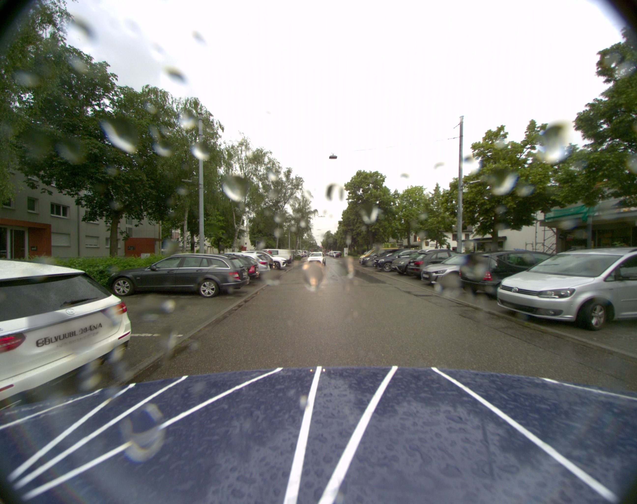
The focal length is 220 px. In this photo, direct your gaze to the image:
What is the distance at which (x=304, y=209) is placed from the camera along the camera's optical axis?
39321 mm

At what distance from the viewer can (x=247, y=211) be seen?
112 ft

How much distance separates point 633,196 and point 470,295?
10.9 metres

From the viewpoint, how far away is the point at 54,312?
233cm

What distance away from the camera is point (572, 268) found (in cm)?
595

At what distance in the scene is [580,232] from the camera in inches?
697

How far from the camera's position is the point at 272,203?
35871 millimetres

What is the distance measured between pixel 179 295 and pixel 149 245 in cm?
2951

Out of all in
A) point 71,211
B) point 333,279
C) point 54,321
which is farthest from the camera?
point 71,211

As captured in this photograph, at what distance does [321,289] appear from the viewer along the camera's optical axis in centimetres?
993

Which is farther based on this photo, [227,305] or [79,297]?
[227,305]

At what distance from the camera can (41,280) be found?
103 inches

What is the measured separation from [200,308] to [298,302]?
9.68 ft

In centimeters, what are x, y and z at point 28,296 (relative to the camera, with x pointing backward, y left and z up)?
(-218, 283, -41)

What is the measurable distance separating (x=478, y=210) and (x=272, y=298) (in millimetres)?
18416

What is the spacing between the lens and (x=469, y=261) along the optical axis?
7.81 metres

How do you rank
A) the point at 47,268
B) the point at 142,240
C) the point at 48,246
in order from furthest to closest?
the point at 142,240 → the point at 48,246 → the point at 47,268

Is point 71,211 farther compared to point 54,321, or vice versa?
point 71,211

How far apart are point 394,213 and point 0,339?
32251 mm

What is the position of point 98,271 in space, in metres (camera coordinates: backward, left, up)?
(-7.48, 7.40, -0.57)

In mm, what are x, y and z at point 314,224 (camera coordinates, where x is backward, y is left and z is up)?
(-39608, 841, 5319)

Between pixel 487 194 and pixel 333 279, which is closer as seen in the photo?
pixel 333 279

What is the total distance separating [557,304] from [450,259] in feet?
21.3
